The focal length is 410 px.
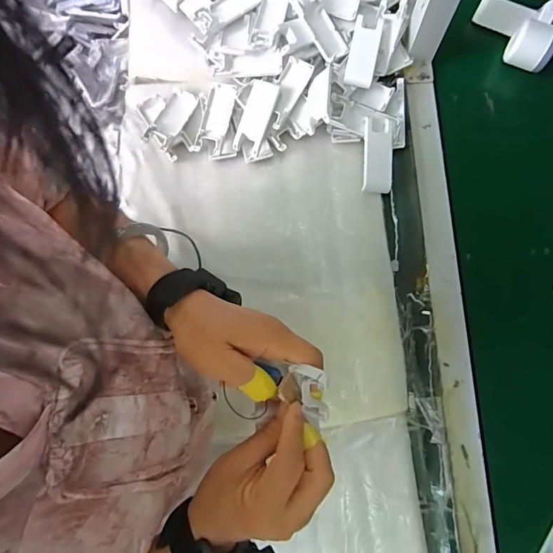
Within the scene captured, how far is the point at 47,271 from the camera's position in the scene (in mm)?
249

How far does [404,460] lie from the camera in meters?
0.498

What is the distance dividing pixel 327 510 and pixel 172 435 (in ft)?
0.905

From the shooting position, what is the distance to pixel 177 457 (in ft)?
1.031

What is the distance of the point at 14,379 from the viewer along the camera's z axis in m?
0.209

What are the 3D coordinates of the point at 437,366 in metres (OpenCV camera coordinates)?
(0.206, 0.115, 0.520)

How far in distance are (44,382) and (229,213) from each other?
37.1 cm

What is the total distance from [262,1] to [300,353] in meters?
0.531

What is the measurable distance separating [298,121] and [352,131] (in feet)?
0.254

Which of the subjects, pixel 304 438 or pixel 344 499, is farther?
pixel 344 499

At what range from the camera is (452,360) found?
0.520m

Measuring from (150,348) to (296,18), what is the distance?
0.493 m

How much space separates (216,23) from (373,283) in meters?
0.426

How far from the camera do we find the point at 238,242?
1.813ft

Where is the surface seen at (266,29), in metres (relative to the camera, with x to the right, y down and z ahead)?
(-0.013, -0.341, 0.559)

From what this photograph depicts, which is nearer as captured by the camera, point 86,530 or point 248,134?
point 86,530

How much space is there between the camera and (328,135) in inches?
22.52

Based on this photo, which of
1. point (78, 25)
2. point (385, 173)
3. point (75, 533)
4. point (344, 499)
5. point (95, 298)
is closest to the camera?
point (75, 533)

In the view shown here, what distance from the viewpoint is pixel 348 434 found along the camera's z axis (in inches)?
19.75

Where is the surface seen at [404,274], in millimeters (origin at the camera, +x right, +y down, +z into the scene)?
(172, -4, 544)

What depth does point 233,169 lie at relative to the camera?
0.574 m

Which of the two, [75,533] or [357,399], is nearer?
[75,533]

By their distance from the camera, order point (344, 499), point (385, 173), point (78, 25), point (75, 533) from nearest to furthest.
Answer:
point (75, 533) < point (344, 499) < point (385, 173) < point (78, 25)
